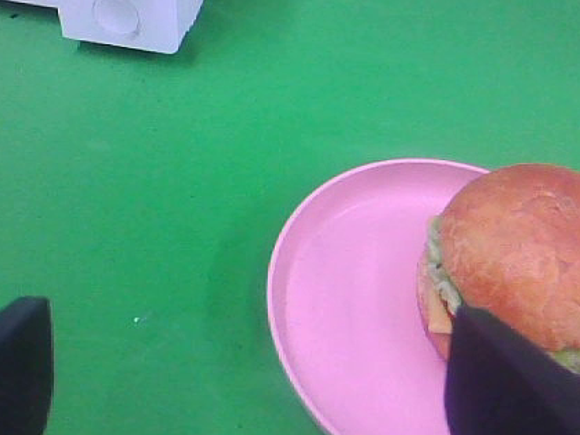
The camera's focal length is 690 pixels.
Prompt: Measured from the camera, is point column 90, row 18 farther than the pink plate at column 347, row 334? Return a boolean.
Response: True

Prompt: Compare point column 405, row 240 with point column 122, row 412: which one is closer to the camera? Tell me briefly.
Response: Point column 122, row 412 is nearer the lens.

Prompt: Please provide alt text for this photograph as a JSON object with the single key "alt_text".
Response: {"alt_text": "A burger on a pink plate on a green surface, with dark gripper fingers at the lower edges and part of a white object at the top left."}

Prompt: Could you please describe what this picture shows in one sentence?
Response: The picture shows a burger resting on a pink plate on a green surface, with part of a white object at the top left and dark gripper fingers visible at the lower edges.

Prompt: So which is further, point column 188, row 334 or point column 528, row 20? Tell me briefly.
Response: Point column 528, row 20 is deeper.

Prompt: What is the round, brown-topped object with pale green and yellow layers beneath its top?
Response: A burger or sandwich in a bun

